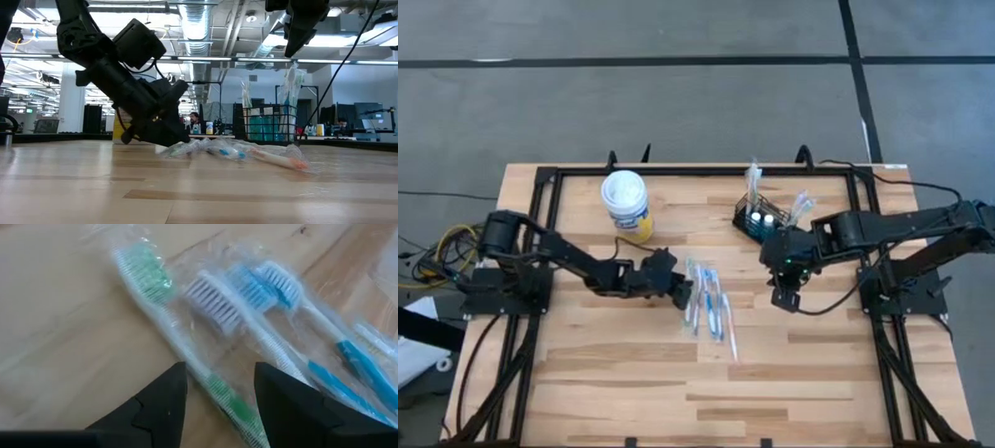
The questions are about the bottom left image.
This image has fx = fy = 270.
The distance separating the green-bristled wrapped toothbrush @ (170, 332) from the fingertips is 2.6 cm.
